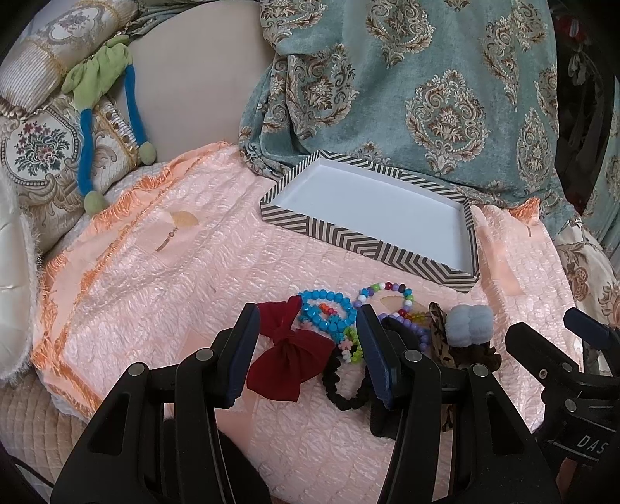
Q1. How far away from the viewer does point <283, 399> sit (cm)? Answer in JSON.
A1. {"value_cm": 17}

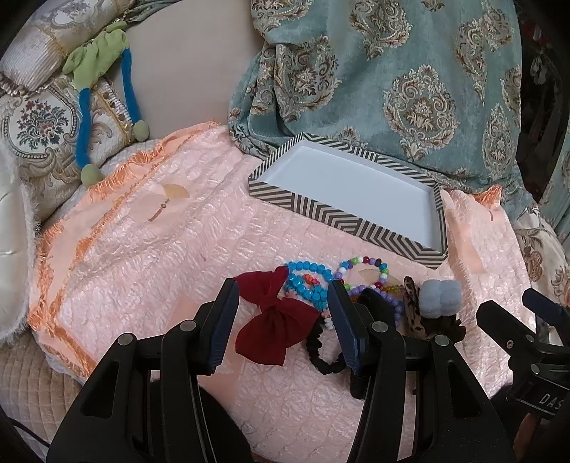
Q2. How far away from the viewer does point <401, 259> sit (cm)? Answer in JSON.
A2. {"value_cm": 29}

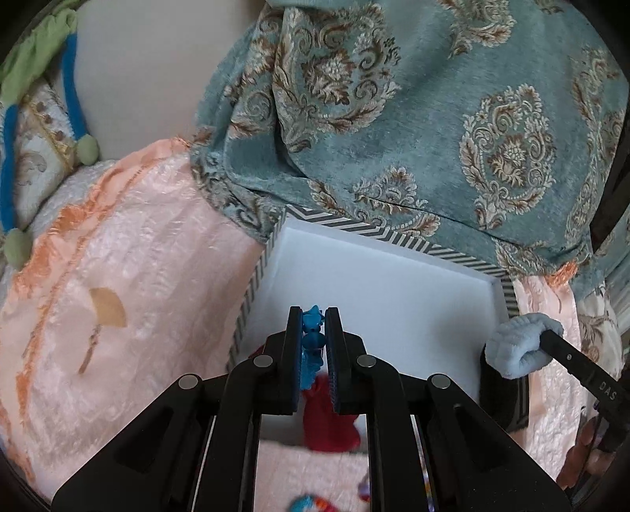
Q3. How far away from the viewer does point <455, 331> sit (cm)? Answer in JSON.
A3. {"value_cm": 24}

